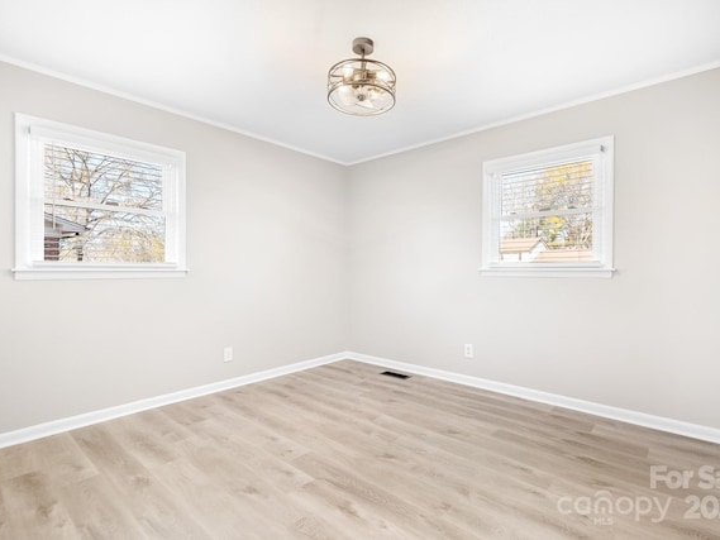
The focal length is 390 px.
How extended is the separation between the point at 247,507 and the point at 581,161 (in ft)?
11.6

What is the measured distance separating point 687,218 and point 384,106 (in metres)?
2.38

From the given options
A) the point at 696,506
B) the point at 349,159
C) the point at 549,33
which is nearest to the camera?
the point at 696,506

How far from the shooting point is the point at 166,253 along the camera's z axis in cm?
360

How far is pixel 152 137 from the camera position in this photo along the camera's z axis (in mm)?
3460

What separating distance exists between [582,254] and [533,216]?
55cm

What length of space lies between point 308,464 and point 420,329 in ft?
7.57

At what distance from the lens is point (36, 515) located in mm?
1965

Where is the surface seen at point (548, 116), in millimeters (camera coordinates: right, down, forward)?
(1713, -1386, 3420)

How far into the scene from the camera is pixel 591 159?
10.5 ft

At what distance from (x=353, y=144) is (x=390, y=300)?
1.90 meters

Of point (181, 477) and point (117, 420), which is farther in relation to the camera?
point (117, 420)

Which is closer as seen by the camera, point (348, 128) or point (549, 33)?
point (549, 33)

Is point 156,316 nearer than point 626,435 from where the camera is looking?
No

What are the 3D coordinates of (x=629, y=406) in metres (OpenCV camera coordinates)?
(2.14, 1.08, 2.96)

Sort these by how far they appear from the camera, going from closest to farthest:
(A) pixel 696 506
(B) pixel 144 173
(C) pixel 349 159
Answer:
(A) pixel 696 506
(B) pixel 144 173
(C) pixel 349 159

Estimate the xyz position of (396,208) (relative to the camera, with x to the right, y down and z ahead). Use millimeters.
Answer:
(455, -753, 4668)

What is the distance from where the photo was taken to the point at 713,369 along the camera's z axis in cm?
262

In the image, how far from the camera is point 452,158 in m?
4.12

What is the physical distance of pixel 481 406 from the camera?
10.9ft

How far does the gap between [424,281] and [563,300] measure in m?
1.50

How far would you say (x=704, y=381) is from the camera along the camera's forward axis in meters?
2.65

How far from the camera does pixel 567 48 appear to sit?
97.6 inches
